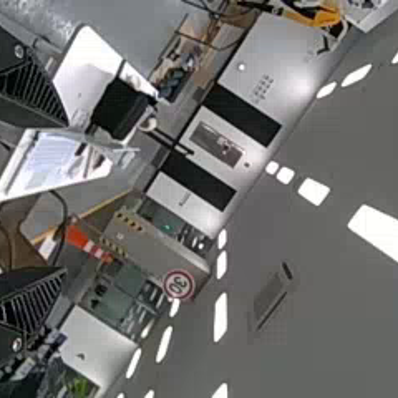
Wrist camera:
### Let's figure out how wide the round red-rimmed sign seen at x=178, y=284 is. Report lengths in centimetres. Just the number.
44.3

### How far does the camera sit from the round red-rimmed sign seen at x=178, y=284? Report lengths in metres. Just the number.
4.997

